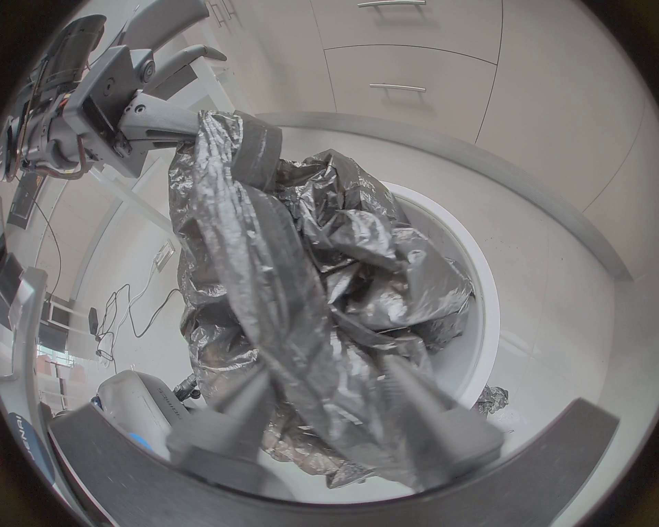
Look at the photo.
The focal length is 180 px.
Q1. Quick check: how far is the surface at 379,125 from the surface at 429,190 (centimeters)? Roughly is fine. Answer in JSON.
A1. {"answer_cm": 31}

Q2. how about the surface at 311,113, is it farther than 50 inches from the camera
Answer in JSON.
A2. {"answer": false}

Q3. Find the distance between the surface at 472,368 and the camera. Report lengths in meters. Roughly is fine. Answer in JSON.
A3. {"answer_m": 0.08}

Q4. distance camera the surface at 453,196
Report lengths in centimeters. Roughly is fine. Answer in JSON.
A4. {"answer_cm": 41}

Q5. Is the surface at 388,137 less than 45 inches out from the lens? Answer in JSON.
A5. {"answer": true}

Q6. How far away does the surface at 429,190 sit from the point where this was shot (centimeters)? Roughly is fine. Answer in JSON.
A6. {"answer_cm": 43}

